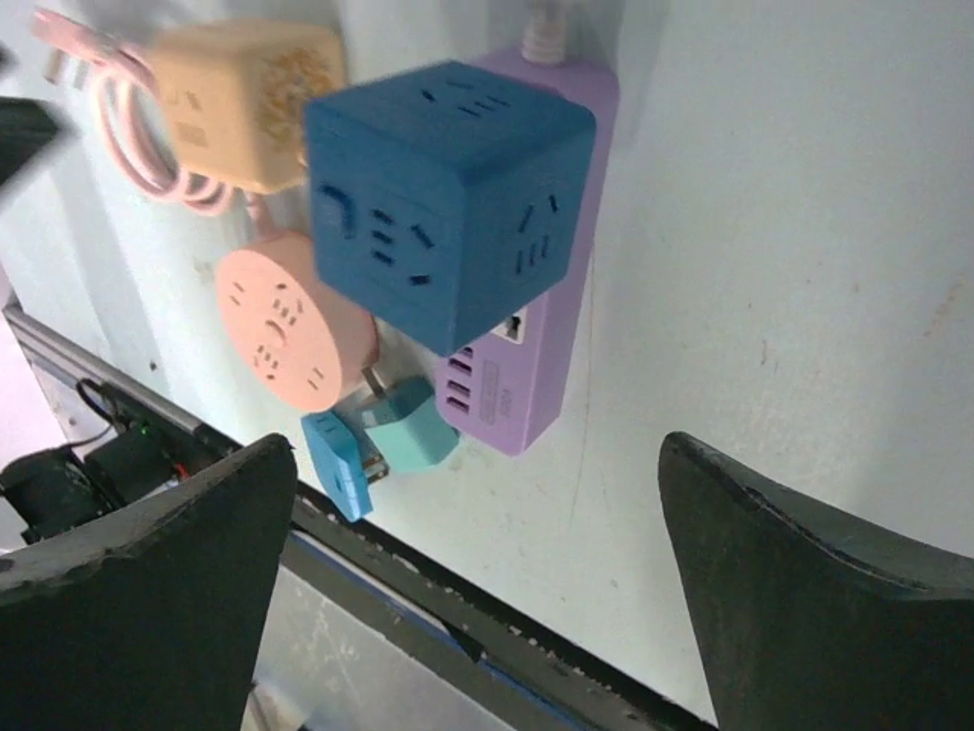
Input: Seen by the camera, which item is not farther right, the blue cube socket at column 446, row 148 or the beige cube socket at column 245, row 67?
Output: the beige cube socket
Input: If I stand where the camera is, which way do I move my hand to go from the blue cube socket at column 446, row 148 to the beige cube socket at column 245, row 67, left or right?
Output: left
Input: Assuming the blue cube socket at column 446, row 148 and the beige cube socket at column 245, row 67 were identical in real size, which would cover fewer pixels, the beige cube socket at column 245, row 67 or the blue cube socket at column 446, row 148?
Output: the beige cube socket
